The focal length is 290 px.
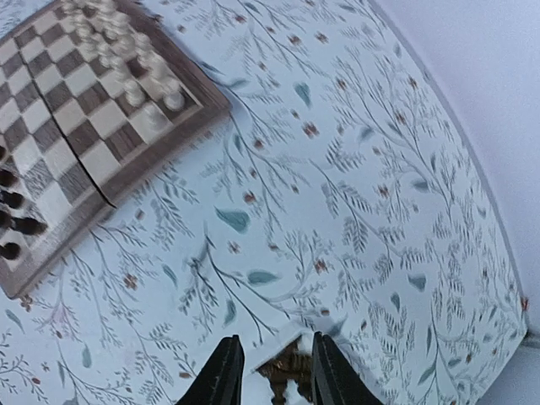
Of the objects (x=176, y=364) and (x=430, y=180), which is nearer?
(x=176, y=364)

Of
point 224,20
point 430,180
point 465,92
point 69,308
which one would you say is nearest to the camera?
point 69,308

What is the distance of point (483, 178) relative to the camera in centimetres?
36.8

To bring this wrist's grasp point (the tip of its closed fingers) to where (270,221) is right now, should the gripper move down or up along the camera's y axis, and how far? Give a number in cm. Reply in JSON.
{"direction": "up", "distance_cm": 3.2}

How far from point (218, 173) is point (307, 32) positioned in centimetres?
22.4

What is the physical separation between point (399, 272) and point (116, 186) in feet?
1.001

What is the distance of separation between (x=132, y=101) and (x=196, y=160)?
3.36 inches

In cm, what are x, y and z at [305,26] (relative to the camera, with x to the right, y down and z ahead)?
(4.4, -23.0, 33.2)

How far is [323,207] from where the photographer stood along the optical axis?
0.292 m

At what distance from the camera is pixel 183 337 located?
0.780 ft

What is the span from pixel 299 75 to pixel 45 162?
0.286m

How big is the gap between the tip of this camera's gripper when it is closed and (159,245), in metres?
0.187

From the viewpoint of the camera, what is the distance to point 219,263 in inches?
10.17

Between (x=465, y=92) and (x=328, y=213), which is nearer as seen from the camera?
(x=328, y=213)

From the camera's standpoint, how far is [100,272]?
9.05 inches

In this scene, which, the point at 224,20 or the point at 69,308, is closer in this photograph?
the point at 69,308

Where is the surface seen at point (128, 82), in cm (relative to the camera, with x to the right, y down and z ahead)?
(-13.9, -11.5, 24.0)

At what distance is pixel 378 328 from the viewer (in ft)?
0.928

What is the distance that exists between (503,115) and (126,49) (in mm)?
496

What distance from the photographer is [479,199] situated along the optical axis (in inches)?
14.00

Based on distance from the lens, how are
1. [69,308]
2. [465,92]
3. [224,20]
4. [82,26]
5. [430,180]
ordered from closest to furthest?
[69,308] → [82,26] → [224,20] → [430,180] → [465,92]

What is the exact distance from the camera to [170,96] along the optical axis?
0.247 meters

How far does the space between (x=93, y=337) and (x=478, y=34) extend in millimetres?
593

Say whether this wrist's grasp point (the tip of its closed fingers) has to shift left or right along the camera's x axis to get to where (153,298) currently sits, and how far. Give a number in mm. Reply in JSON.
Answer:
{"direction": "left", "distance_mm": 109}

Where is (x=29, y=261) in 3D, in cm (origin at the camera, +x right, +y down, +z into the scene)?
(-21.9, 5.5, 19.2)

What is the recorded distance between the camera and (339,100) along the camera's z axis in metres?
0.321

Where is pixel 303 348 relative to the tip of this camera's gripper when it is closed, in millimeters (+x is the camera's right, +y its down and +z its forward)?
(30, 94, 166)
